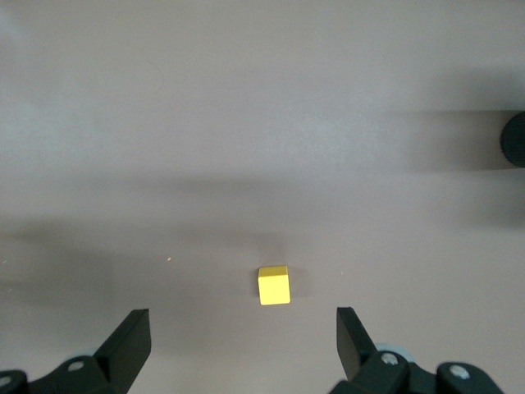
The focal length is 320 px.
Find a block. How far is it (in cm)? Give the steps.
Pixel: (274, 285)
Opposite edges: (272, 266), (275, 305)
Apparent size = sqrt((275 - 272)**2 + (305 - 266)**2) = 39 px
True size ~ 6.6 cm
Distance = focal length * true size / apparent size = 320 * 6.6 / 39 = 54.2 cm
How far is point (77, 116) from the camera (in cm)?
54.8
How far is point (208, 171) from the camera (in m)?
0.552
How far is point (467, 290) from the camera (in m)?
0.560
